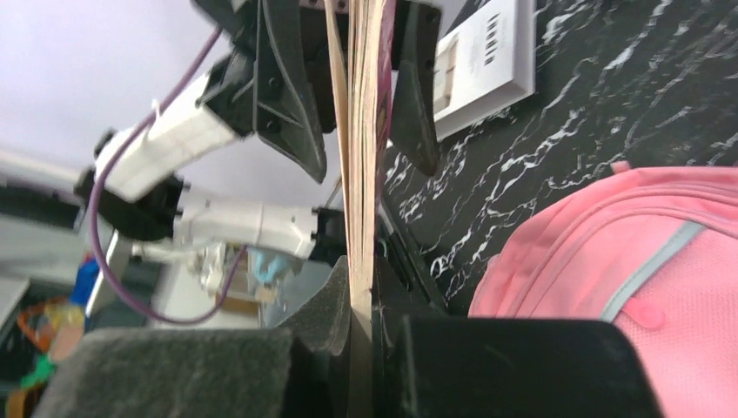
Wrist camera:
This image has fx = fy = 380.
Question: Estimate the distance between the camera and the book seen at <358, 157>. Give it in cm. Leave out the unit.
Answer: 10.6

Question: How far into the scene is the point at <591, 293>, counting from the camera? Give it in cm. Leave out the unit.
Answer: 25.0

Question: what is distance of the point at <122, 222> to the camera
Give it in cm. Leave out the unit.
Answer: 45.7

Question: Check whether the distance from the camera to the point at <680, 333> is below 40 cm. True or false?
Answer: true

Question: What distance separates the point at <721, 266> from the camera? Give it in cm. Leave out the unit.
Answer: 20.8

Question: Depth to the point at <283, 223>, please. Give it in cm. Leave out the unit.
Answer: 55.0

